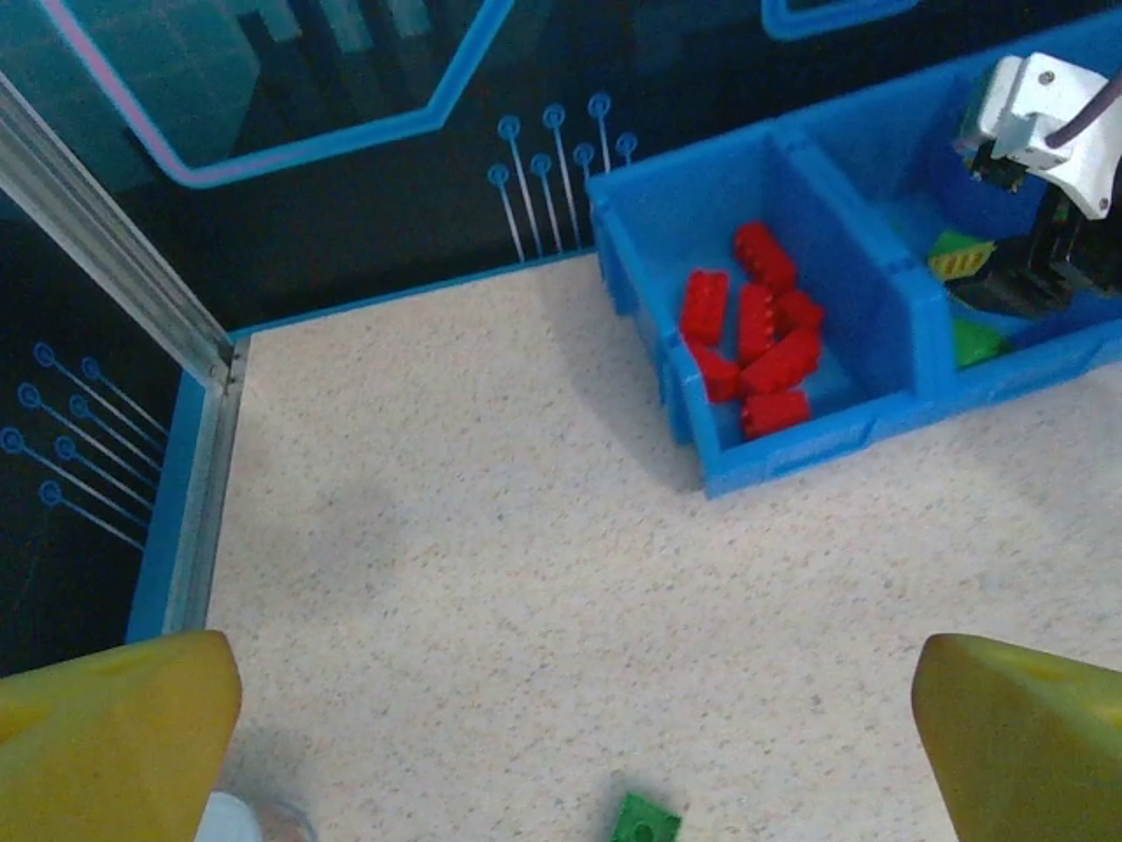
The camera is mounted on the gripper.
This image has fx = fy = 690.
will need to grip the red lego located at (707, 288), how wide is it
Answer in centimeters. 3.3
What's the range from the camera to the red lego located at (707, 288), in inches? 21.4
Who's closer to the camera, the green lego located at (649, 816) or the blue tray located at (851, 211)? green lego
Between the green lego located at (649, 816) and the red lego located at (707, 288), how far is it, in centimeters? 37.2
